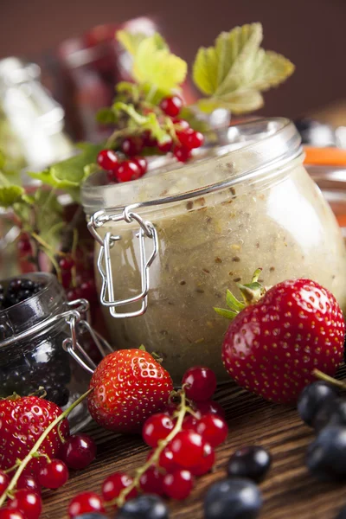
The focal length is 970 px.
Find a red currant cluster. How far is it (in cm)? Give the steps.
Location: (170, 448)
Edges: (72, 517), (215, 379)
Apparent size = √((215 − 72)² + (517 − 379)²) = 199 px
Real size ≈ 6.2 cm
Distance = focal length × real size / apparent size = 970 × 6.2 / 199 = 30.2 cm
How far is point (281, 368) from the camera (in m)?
0.320
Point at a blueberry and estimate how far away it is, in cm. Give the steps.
Location: (249, 463)
Edges: (227, 467), (271, 459)
Apparent size = √((271 − 227)² + (467 − 459)²) = 45 px
Real size ≈ 1.3 cm
Distance = focal length × real size / apparent size = 970 × 1.3 / 45 = 28.0 cm
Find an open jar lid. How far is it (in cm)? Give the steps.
Location: (204, 168)
Edges: (83, 204), (299, 137)
Apparent size = √((299 − 83)² + (204 − 137)²) = 226 px
Real size ≈ 8.4 cm
Distance = focal length × real size / apparent size = 970 × 8.4 / 226 = 36.1 cm
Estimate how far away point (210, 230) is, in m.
0.355
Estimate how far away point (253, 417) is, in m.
0.340
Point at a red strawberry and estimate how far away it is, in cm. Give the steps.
Location: (128, 390)
Edges: (98, 423), (154, 359)
Apparent size = √((154 − 98)² + (423 − 359)²) = 85 px
Real size ≈ 3.0 cm
Distance = focal length × real size / apparent size = 970 × 3.0 / 85 = 34.2 cm
